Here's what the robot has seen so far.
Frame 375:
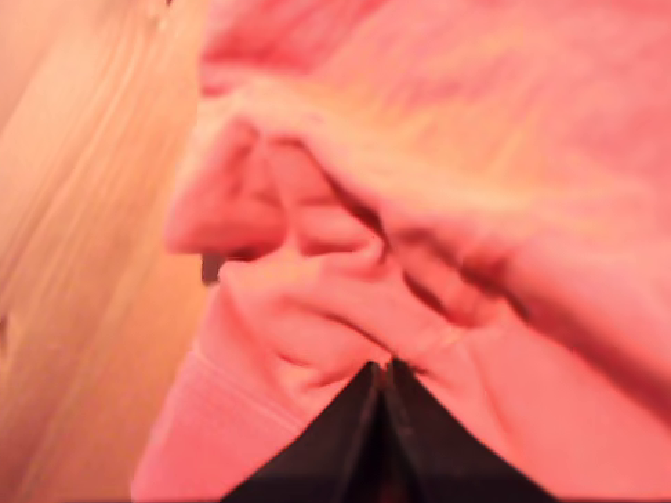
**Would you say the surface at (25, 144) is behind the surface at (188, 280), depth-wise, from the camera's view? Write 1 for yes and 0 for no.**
1

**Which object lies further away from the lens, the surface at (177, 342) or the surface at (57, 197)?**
The surface at (57, 197).

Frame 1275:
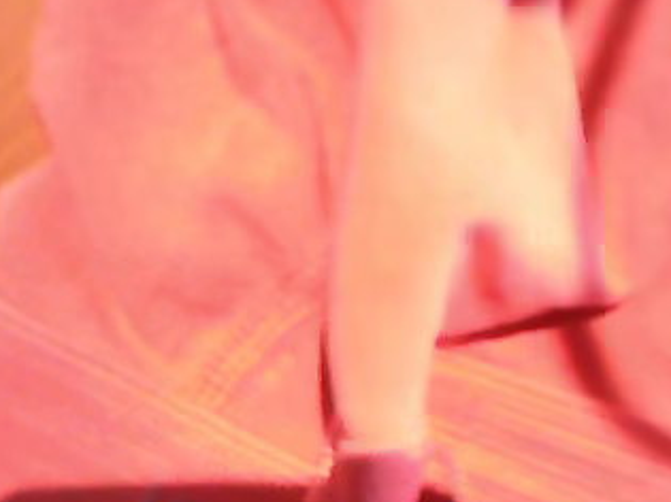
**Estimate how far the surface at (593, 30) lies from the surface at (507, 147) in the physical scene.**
Around 1 inch.

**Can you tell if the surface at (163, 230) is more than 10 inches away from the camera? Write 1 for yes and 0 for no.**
0

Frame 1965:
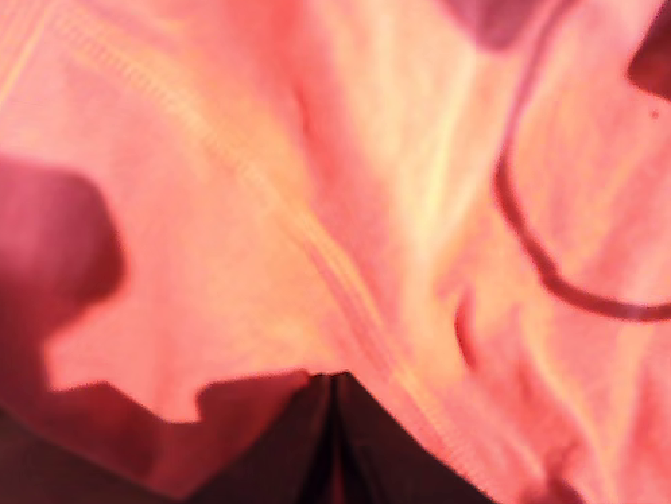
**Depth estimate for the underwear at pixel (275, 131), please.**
Around 5 inches.

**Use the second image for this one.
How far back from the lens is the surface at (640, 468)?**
Around 5 inches.

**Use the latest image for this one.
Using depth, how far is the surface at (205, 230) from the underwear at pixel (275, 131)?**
Around 1 inch.

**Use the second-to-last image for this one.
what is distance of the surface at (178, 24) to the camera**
Around 6 inches.

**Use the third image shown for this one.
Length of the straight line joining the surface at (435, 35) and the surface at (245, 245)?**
Around 2 inches.

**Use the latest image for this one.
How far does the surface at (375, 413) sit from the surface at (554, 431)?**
Around 2 inches.

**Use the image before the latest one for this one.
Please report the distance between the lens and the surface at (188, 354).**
Around 6 inches.

